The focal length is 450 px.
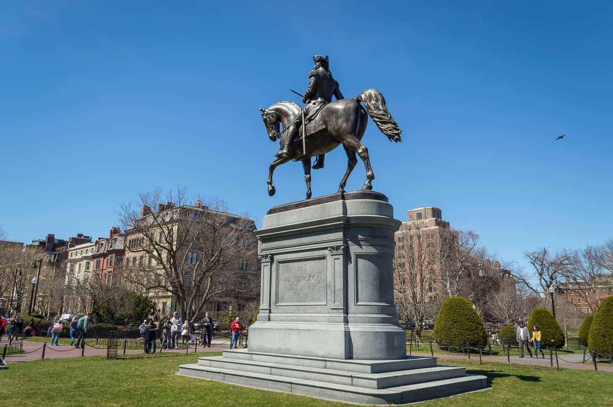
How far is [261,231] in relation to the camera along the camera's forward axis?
13227mm

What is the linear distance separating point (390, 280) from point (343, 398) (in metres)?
3.43

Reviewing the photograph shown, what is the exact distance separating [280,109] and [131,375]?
879 cm

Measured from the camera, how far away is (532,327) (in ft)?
91.6

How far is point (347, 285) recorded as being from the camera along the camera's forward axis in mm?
10922

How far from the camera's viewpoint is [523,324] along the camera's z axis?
91.0ft

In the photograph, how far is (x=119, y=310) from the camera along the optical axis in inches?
2100

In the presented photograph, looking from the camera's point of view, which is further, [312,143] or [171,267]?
[171,267]

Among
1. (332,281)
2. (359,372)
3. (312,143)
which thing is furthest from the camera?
(312,143)

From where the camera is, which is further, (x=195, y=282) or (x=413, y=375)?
(x=195, y=282)

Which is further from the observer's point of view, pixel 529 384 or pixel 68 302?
pixel 68 302

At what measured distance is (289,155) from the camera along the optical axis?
44.4 feet

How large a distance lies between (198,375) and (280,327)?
2.45 m

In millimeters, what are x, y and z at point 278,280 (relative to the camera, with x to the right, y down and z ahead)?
(-774, 2132, 12500)

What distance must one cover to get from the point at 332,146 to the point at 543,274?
186ft

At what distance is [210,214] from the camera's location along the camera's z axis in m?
41.0

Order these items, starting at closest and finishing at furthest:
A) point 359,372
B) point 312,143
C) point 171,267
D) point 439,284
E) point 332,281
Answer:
point 359,372 < point 332,281 < point 312,143 < point 171,267 < point 439,284

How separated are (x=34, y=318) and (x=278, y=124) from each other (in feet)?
115

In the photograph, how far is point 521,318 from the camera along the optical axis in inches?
2253

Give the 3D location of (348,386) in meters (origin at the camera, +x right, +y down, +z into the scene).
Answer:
(0.83, 3.63, 8.94)

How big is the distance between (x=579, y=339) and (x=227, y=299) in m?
47.3

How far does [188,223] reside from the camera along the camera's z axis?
40.2 m

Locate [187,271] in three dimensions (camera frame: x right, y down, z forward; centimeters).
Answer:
(-1361, 778, 5172)
